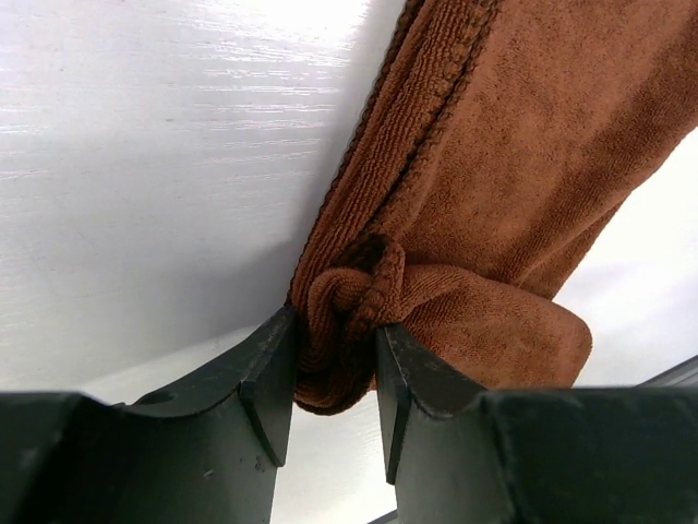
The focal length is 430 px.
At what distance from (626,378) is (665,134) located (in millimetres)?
311

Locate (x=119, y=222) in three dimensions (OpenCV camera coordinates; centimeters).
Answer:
(-6.0, -1.2, 10.9)

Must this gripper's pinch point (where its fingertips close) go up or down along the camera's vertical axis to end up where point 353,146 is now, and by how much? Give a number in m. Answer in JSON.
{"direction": "up", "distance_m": 0.053}

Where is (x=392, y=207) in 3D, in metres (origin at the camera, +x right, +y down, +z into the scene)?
(0.013, -0.019, 0.138)

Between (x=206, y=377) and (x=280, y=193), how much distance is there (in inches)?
2.41

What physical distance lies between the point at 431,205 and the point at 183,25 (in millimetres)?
91

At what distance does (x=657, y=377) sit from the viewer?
18.07 inches

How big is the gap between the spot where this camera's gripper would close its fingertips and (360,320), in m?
0.020

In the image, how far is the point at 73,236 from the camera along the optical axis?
0.346ft

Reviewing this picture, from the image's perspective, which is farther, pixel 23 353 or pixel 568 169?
pixel 568 169

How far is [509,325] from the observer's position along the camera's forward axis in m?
0.182

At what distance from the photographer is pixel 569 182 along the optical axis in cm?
17.5

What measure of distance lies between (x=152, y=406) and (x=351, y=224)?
85mm

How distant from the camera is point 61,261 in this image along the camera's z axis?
0.351 ft

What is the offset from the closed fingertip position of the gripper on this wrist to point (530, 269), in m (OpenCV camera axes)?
(0.084, -0.016, 0.037)

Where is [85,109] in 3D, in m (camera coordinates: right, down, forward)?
(-0.059, -0.035, 0.093)

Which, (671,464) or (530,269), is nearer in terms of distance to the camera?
(671,464)

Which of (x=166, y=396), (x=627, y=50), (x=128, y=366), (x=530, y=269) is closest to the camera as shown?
(x=166, y=396)

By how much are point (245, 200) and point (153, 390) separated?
62 mm

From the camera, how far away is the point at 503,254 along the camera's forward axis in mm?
178

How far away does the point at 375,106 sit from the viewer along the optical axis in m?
0.124

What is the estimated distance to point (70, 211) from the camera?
0.335 feet

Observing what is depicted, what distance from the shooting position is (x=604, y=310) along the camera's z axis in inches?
11.53

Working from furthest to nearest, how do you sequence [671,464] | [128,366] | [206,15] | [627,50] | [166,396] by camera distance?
[627,50]
[128,366]
[206,15]
[166,396]
[671,464]

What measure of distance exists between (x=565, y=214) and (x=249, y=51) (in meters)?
0.141

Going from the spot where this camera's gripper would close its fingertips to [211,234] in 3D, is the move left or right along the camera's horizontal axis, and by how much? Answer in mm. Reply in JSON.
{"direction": "left", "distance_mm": 35}
